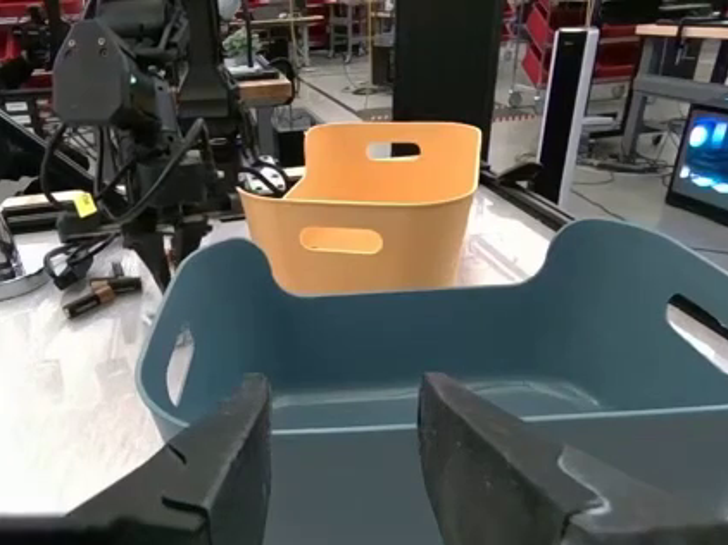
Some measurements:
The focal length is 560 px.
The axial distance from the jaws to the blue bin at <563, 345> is 0.23 m.
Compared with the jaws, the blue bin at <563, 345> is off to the right.
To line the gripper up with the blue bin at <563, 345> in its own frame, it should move 0.16 m right and 0.09 m down.
